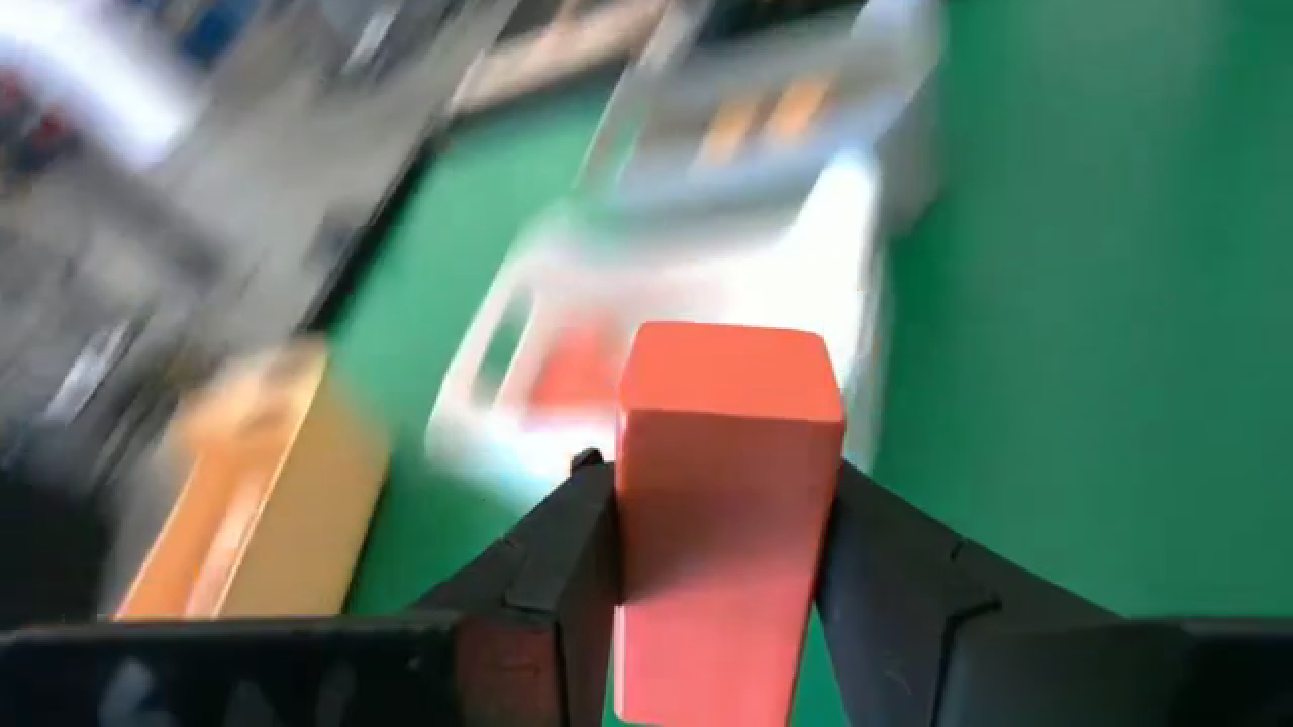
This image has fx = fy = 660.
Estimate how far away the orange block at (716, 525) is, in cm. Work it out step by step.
Physical span ≈ 2.7 cm
Opposite edges: (621, 523), (823, 529)
Span in pixels = √((823 − 621)² + (529 − 523)²) = 202 px
Depth = focal length × physical span ÷ span in pixels = 660 × 2.7 ÷ 202 = 8.8 cm
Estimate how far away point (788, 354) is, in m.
0.095
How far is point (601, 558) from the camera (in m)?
0.080
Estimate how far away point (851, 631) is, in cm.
8.3
